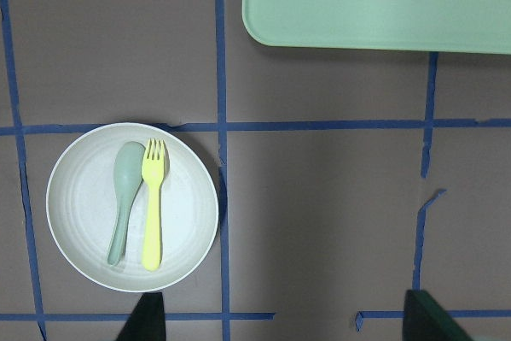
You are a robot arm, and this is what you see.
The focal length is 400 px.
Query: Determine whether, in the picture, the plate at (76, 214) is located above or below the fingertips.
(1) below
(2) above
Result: (2) above
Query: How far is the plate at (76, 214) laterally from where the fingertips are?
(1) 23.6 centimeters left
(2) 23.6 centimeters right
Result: (1) 23.6 centimeters left
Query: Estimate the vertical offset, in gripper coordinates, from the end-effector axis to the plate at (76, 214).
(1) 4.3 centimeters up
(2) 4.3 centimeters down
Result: (2) 4.3 centimeters down
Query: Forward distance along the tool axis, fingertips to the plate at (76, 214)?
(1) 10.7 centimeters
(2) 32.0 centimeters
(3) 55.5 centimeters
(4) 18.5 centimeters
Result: (2) 32.0 centimeters
